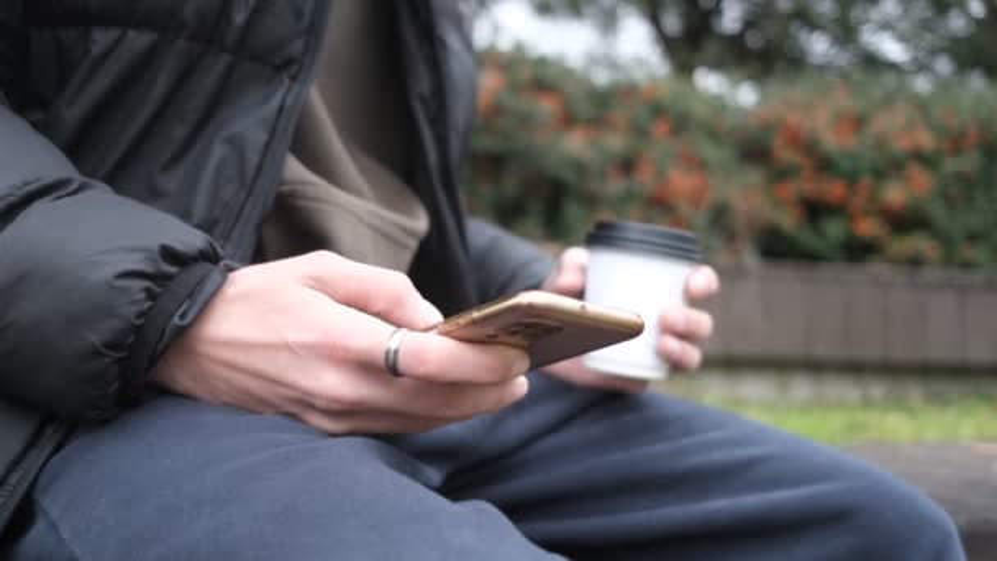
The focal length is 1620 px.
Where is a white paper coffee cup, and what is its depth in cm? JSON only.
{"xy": [637, 287], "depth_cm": 112.5}
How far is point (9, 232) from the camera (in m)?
0.831
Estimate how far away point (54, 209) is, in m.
0.843
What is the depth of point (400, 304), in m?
0.867
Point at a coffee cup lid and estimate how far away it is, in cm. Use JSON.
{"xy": [645, 238], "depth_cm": 111.5}
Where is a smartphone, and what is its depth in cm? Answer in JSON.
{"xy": [543, 325], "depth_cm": 81.3}
